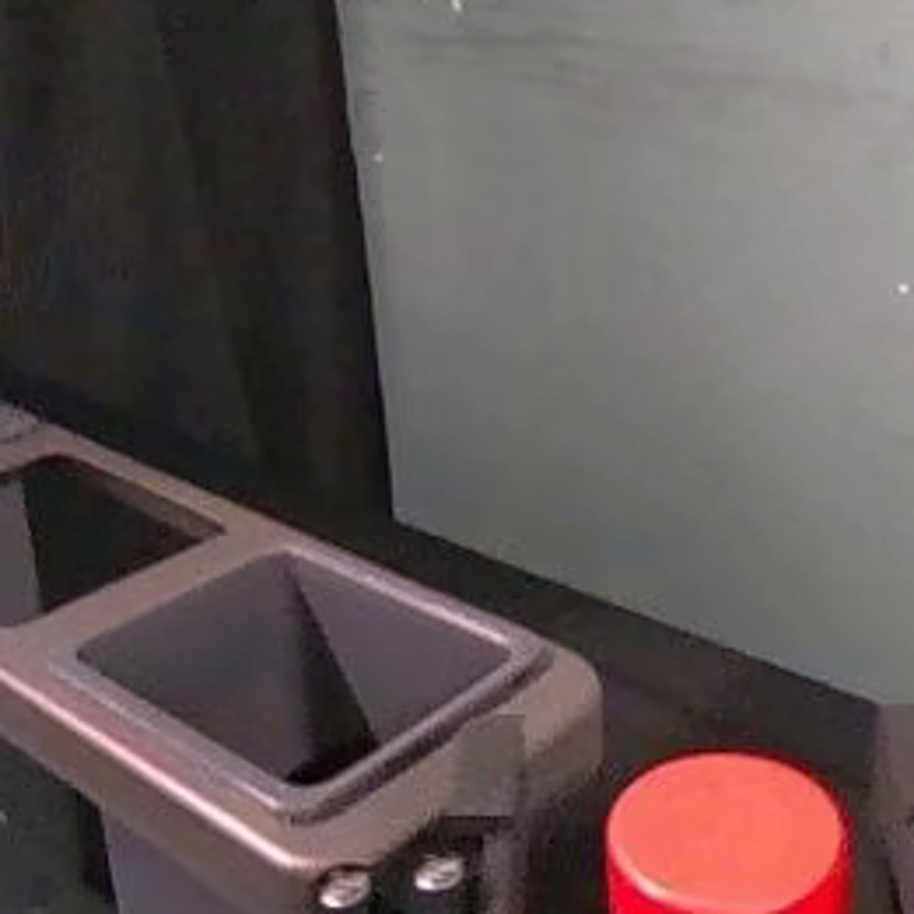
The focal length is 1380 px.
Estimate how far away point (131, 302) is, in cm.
96.9
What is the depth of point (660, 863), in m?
0.14
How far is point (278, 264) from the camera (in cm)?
97.5
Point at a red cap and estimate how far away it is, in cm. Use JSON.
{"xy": [723, 849], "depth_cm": 14.3}
